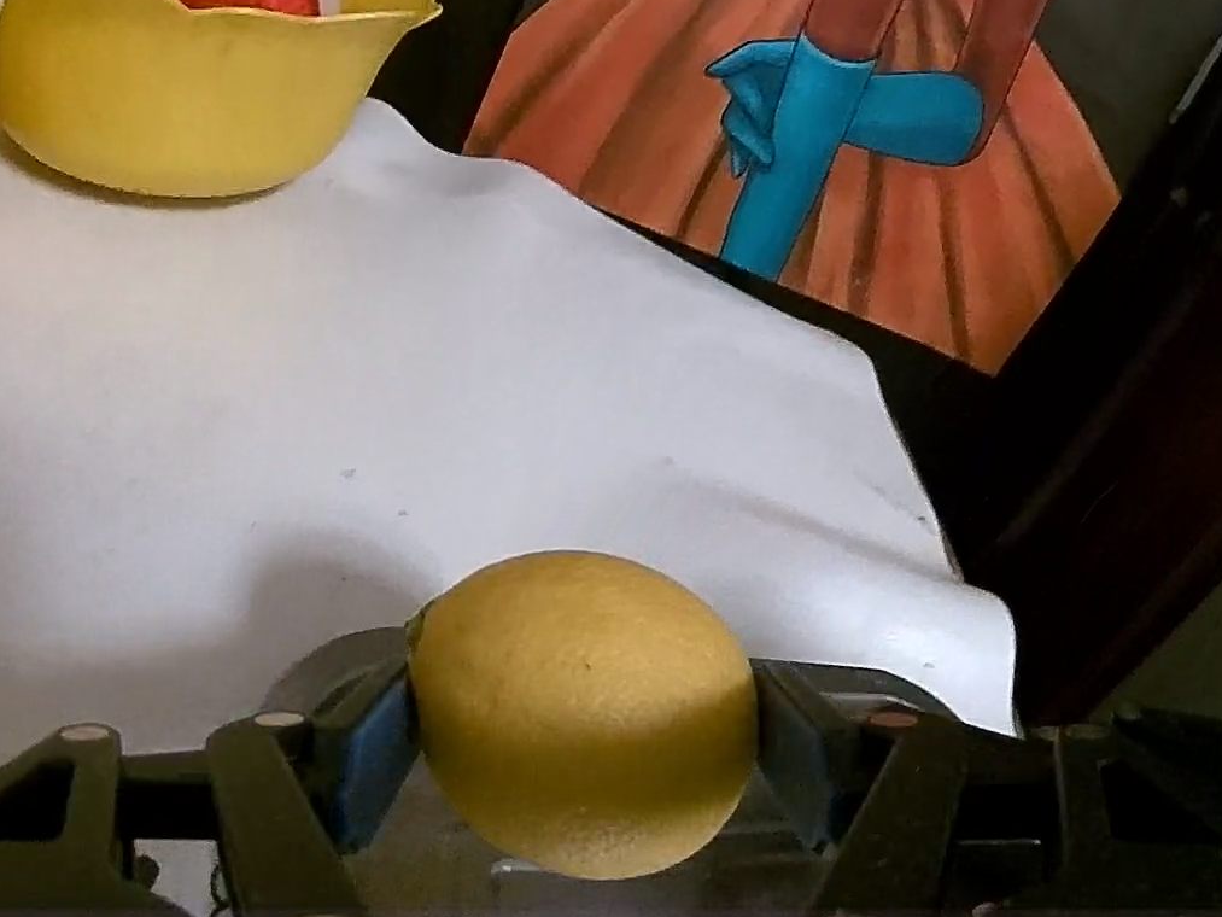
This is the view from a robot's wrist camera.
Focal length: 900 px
Q1. Measure the straight-line distance from the white cloth at (212, 439) to the round yellow lemon at (588, 707).
A1. about 164 millimetres

Q2. Would you mind estimating how wide the round yellow lemon at (588, 707) is?
A2. about 53 millimetres

Q3. What's the distance to the round yellow lemon at (588, 707) from the camera position?
A3. about 130 millimetres

